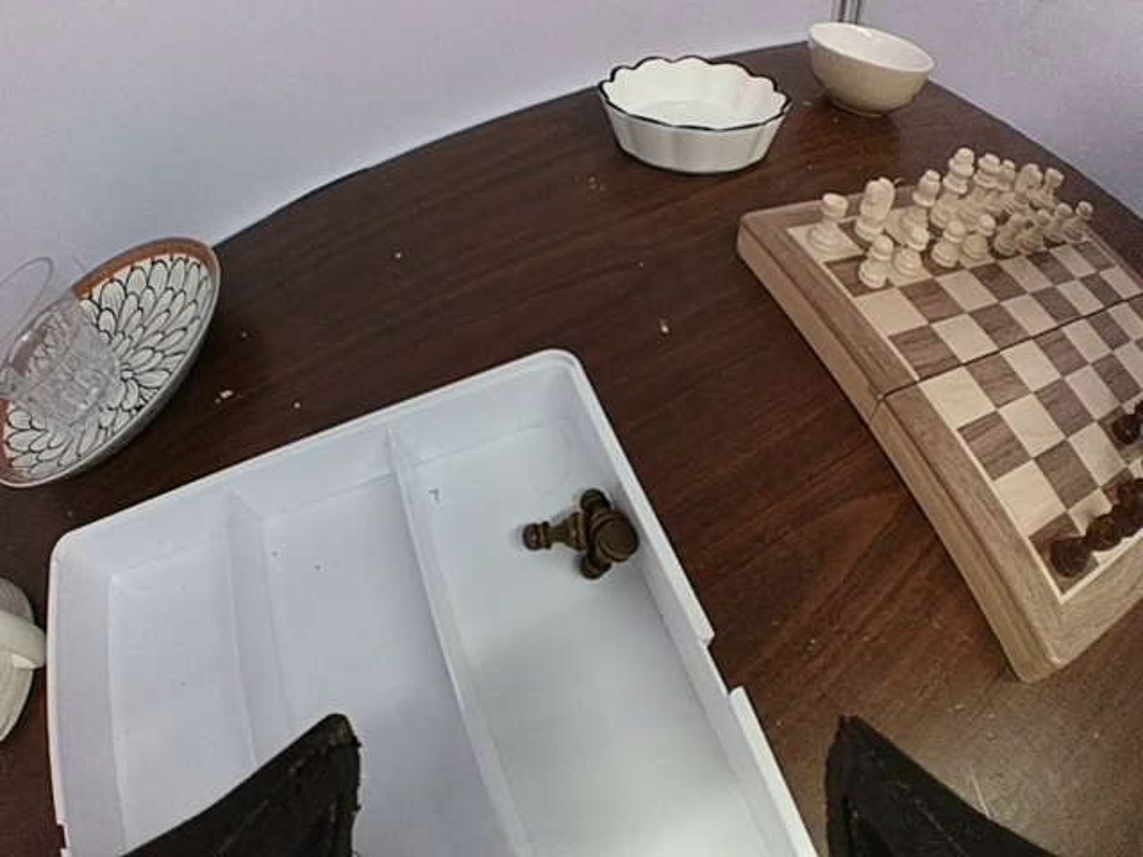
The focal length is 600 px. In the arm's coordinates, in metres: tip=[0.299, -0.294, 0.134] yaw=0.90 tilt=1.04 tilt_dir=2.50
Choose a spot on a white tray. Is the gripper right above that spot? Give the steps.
White tray: at (538, 709)
Going straight down, the gripper lands at: (607, 789)
Error right in the image ≈ -0.025 m
Error up in the image ≈ 0.030 m
Image right, in the arm's axes = (cos(yaw), sin(yaw)) = (cos(0.90), sin(0.90)) = (0.622, 0.783)
Image up, in the arm's axes = (-sin(yaw), cos(yaw)) = (-0.783, 0.622)
Move = error right × image right + error up × image up = -0.025 × (0.622, 0.783) + 0.030 × (-0.783, 0.622) = (-0.039, -0.001) m
Goal = tip + move = (0.299, -0.294) + (-0.039, -0.001) = (0.260, -0.295) m
Length of the move = √((-0.039)² + (-0.001)²) = 0.039 m
Lined up (within 0.02 m)? 0.039 ≥ 0.02, so no
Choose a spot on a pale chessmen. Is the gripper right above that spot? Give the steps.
Pale chessmen: at (876, 268)
Going straight down, the gripper lands at: (607, 789)
Error right in the image ≈ 0.145 m
Error up in the image ≈ 0.231 m
Image right, in the arm's axes = (cos(yaw), sin(yaw)) = (cos(0.90), sin(0.90)) = (0.622, 0.783)
Image up, in the arm's axes = (-sin(yaw), cos(yaw)) = (-0.783, 0.622)
Move = error right × image right + error up × image up = 0.145 × (0.622, 0.783) + 0.231 × (-0.783, 0.622) = (-0.091, 0.257) m
Goal = tip + move = (0.299, -0.294) + (-0.091, 0.257) = (0.208, -0.037) m
Length of the move = √((-0.091)² + 0.257²) = 0.273 m
Lined up (within 0.02 m)? 0.273 ≥ 0.02, so no
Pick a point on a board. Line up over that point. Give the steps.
Board: at (990, 370)
Going straight down, the gripper lands at: (607, 789)
Error right in the image ≈ 0.195 m
Error up in the image ≈ 0.170 m
Image right, in the arm's axes = (cos(yaw), sin(yaw)) = (cos(0.90), sin(0.90)) = (0.622, 0.783)
Image up, in the arm's axes = (-sin(yaw), cos(yaw)) = (-0.783, 0.622)
Move = error right × image right + error up × image up = 0.195 × (0.622, 0.783) + 0.170 × (-0.783, 0.622) = (-0.012, 0.258) m
Goal = tip + move = (0.299, -0.294) + (-0.012, 0.258) = (0.287, -0.036) m
Length of the move = √((-0.012)² + 0.258²) = 0.258 m
Lined up before moving (within 0.02 m)? 0.258 ≥ 0.02, so no
